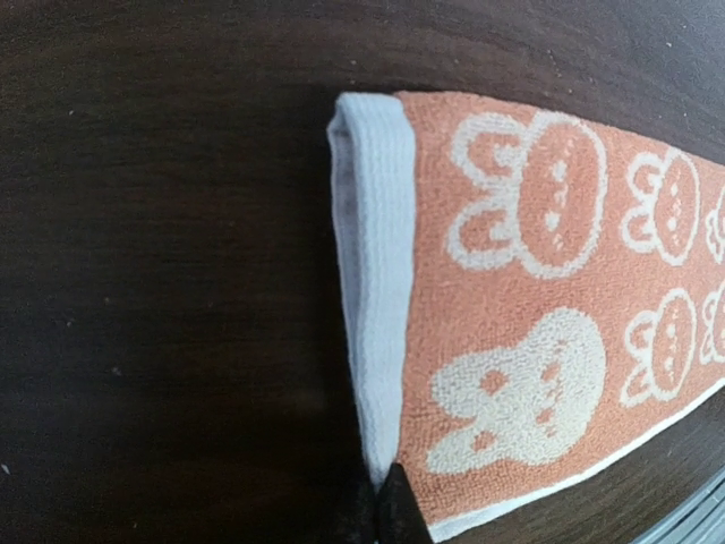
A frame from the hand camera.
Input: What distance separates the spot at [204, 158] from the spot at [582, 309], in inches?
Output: approx 4.6 inches
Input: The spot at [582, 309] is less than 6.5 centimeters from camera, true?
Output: No
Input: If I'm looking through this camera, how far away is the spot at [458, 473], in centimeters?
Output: Somewhere near 9.9 centimeters.
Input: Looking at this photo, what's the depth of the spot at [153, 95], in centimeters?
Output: It's 7.4 centimeters away.
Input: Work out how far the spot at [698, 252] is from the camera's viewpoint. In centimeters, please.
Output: The camera is 13.4 centimeters from the spot at [698, 252].
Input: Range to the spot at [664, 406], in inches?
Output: Roughly 5.2 inches.
